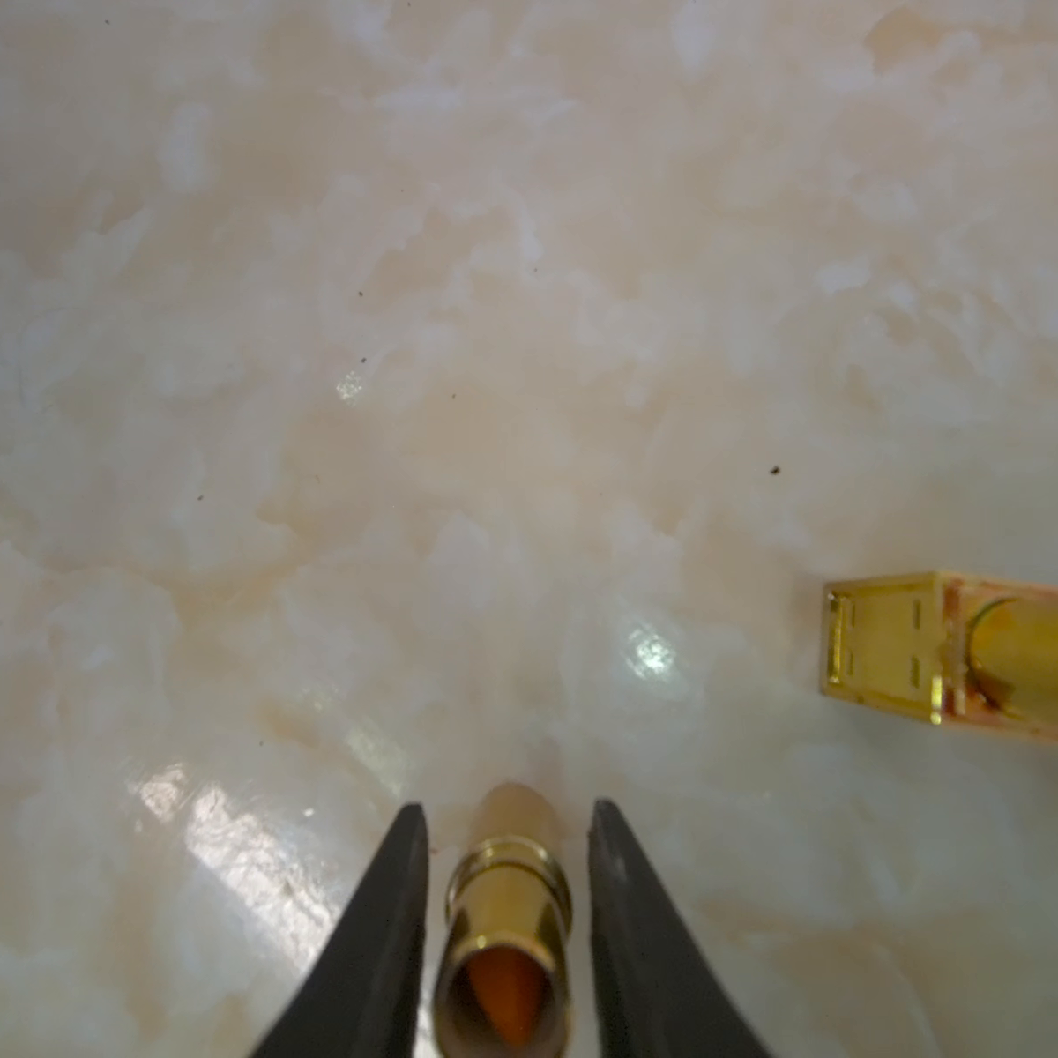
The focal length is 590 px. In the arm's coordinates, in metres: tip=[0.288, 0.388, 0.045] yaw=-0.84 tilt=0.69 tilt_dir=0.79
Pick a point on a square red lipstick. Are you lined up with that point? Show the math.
Square red lipstick: pixel (1009, 653)
Where the gripper would land if lowered straight down: (510, 845)
Error right in the picture ≈ 0.070 m
Error up in the picture ≈ 0.029 m
Picture right, in the arm's axes = (cos(yaw), sin(yaw)) = (cos(-0.84), sin(-0.84)) = (0.667, -0.745)
Picture up, in the arm's axes = (-sin(yaw), cos(yaw)) = (0.745, 0.667)
Move = error right × picture right + error up × picture up = 0.070 × (0.667, -0.745) + 0.029 × (0.745, 0.667) = (0.068, -0.033) m
Goal = tip + move = (0.288, 0.388) + (0.068, -0.033) = (0.356, 0.355) m
Length of the move = √(0.068² + (-0.033)²) = 0.076 m
Lined up (within 0.02 m)? 0.076 ≥ 0.02, so no
